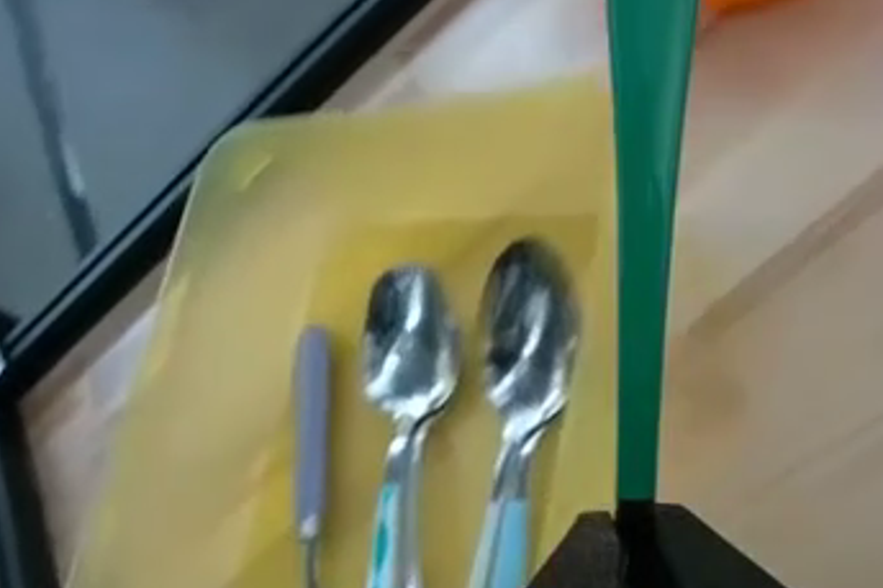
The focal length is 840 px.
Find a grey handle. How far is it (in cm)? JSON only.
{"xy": [311, 381], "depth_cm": 34.7}
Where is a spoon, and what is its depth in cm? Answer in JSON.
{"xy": [409, 350], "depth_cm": 32.0}
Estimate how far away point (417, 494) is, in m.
0.315
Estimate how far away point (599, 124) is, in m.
0.268
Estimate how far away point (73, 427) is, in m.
0.424
